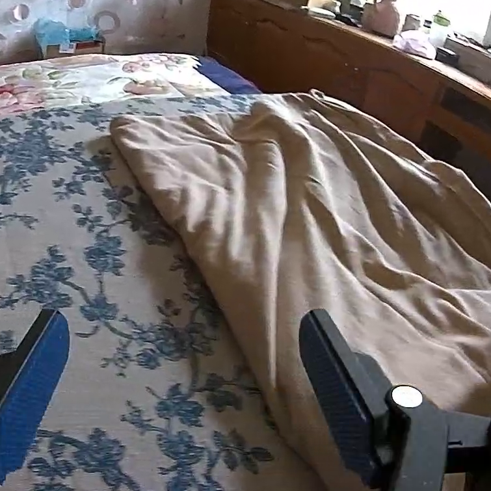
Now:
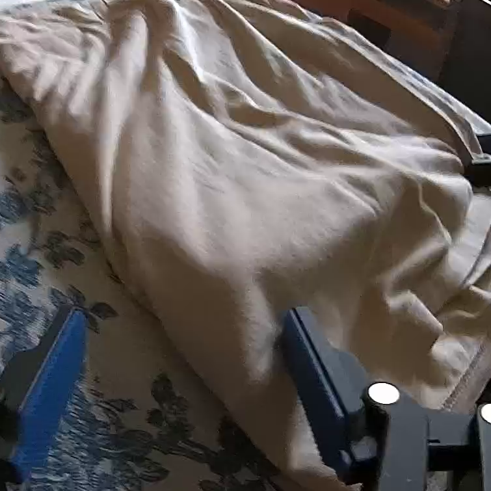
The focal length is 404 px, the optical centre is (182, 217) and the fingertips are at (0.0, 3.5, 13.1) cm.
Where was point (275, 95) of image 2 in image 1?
[398, 250]
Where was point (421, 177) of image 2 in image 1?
out of view
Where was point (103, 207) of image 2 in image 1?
[269, 362]
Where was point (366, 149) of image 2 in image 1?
[476, 316]
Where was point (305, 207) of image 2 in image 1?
[435, 376]
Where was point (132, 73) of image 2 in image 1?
[280, 216]
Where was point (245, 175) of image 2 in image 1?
[385, 341]
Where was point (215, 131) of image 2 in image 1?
[357, 290]
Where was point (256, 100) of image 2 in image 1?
[386, 257]
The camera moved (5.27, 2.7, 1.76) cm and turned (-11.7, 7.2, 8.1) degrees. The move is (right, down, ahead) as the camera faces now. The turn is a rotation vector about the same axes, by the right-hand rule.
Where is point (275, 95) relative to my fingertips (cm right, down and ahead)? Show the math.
In image 1: (398, 250)
Lens distortion: too large to triangulate
Estimated depth ≈ 23.7 cm
Right of the camera ≈ 5.7 cm
Down from the camera ≈ -7.5 cm
Offset = (right, down, depth) - fingertips = (5.7, -7.5, 23.7) - (0.0, 3.5, 13.1) = (5.7, -11.0, 10.6) cm
Would the fingertips close on that exact spot? no
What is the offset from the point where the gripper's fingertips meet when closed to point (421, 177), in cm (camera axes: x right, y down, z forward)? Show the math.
In image 1: out of view, so can't triangulate
Estimated depth ≈ 16.3 cm
Right of the camera ≈ 11.1 cm
Down from the camera ≈ -1.8 cm
Offset = (right, down, depth) - fingertips = (11.1, -1.8, 16.3) - (0.0, 3.5, 13.1) = (11.1, -5.3, 3.2) cm
Would the fingertips close on that exact spot? no
